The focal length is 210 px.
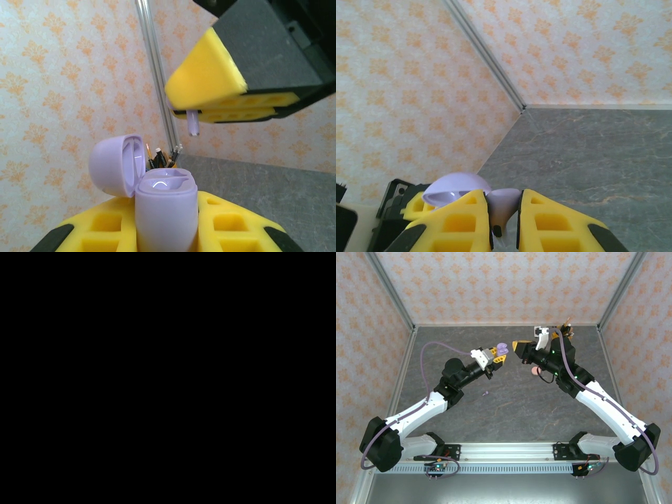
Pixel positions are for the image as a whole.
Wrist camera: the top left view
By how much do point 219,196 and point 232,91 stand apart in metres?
0.536

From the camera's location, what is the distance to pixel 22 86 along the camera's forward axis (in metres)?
0.474

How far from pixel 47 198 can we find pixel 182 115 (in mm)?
543

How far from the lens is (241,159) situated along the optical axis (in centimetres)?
77.5

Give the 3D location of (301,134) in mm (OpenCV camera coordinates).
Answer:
(412, 23, 622)

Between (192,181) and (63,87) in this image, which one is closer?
(192,181)

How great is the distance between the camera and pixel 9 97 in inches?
17.92

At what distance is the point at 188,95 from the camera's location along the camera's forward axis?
102 millimetres

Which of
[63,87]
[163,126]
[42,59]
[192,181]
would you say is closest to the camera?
[192,181]

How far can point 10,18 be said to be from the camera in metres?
0.453

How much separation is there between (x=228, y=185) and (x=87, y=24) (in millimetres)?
626

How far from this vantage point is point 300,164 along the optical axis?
0.657 m

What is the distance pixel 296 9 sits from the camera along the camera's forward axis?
0.347 ft

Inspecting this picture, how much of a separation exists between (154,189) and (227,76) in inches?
2.29

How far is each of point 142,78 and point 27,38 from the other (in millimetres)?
390

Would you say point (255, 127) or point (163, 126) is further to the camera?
point (163, 126)

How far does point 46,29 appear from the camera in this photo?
510mm

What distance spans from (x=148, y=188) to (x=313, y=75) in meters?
0.084

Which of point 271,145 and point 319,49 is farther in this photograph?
point 271,145

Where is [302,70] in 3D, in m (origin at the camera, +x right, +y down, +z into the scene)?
(0.059, -0.025, 0.089)

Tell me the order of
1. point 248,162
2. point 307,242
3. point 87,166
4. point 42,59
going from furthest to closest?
1. point 248,162
2. point 87,166
3. point 42,59
4. point 307,242

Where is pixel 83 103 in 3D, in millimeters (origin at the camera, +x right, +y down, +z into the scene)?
(-237, -68, 598)

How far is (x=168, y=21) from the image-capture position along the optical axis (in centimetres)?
72.9
